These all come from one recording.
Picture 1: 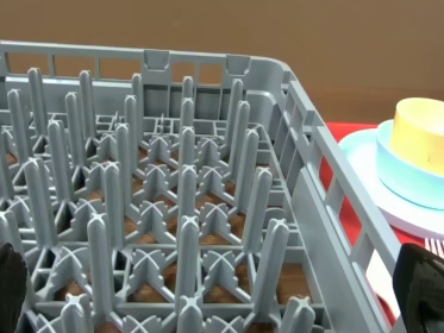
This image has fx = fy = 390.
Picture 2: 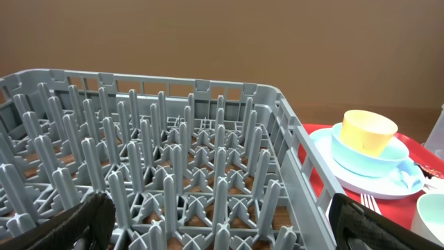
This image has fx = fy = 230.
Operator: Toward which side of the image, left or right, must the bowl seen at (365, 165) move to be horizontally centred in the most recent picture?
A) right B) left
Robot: B)
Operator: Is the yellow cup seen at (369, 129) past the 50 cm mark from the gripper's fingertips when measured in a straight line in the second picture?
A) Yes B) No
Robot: B)
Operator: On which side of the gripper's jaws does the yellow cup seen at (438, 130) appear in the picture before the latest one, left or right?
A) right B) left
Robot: A)
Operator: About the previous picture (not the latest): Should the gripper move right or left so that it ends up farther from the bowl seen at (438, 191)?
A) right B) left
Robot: B)
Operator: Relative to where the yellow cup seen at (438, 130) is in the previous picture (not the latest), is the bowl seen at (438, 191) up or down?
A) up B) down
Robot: B)
